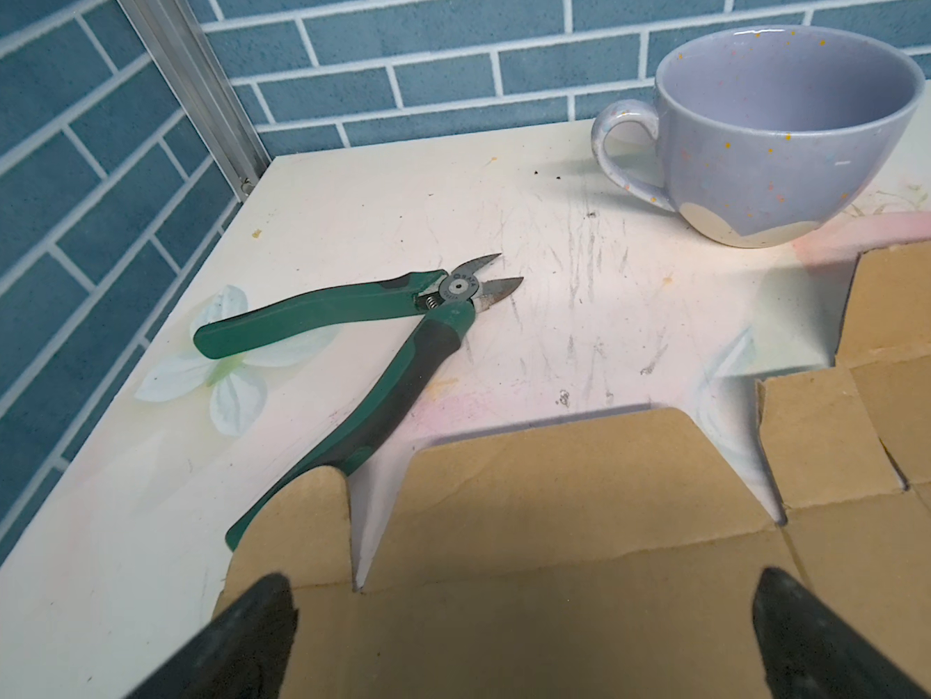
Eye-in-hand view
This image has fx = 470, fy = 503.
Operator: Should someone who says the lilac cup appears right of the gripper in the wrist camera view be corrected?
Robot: no
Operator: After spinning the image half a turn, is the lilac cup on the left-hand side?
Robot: yes
